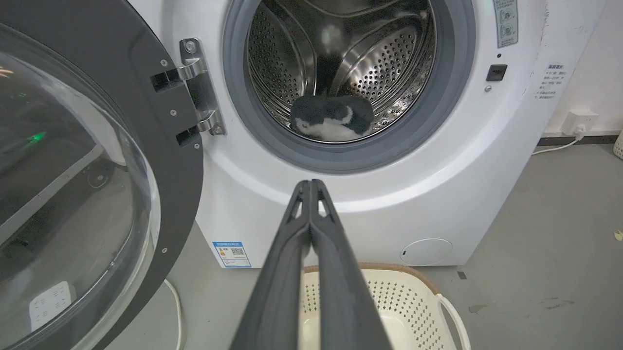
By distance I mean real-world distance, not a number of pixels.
Prompt: Now find how far the point at x=133, y=24 is from the point at x=88, y=147. A rough figure will do. Don't use digits.
Response: One hundred thirty-four millimetres

Prompt: Which one's further back, the point at x=428, y=154 or the point at x=558, y=202?
Response: The point at x=558, y=202

Prompt: Report the depth value at the point at x=255, y=154. A rough figure will do. Don't use digits.
Response: Four hundred fourteen millimetres

Prompt: Is the point at x=408, y=156 or the point at x=133, y=24 the nearer one?
Response: The point at x=133, y=24

Prompt: Please report the distance between the lens and the point at x=88, y=147. A rough figure will do. Don't use digits.
Response: Two hundred thirty-five millimetres

